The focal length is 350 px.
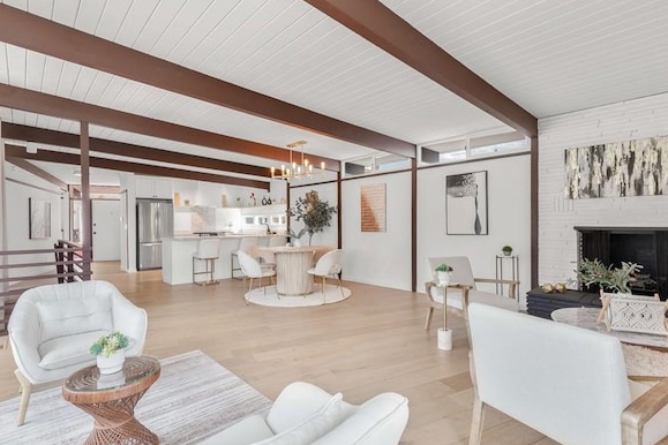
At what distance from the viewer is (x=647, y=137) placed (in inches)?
156

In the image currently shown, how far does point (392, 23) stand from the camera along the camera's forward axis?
2570 mm

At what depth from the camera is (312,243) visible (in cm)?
906

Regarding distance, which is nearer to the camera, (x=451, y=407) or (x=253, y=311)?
(x=451, y=407)

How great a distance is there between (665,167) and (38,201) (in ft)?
41.1

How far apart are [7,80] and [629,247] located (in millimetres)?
7442

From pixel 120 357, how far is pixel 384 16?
108 inches

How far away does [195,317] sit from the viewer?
15.9 ft

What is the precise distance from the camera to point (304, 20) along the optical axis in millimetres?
2703

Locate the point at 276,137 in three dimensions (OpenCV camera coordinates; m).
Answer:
(-1.04, -1.52, 6.36)

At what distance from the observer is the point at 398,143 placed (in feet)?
20.3

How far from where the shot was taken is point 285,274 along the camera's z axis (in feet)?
20.3

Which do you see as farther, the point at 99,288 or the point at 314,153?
the point at 314,153

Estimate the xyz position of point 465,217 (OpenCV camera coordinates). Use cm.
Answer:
(214, -8, 570)

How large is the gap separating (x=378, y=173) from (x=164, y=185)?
248 inches

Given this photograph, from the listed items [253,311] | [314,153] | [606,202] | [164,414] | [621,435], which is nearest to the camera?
[621,435]

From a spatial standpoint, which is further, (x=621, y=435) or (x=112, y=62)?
(x=112, y=62)

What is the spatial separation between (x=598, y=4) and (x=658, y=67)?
1520 mm

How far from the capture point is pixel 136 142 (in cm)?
679

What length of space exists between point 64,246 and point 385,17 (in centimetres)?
673

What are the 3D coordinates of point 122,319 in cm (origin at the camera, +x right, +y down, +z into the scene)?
(-170, 79, 285)

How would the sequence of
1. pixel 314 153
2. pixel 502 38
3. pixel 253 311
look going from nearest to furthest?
pixel 502 38 → pixel 253 311 → pixel 314 153

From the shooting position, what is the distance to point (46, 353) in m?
2.42
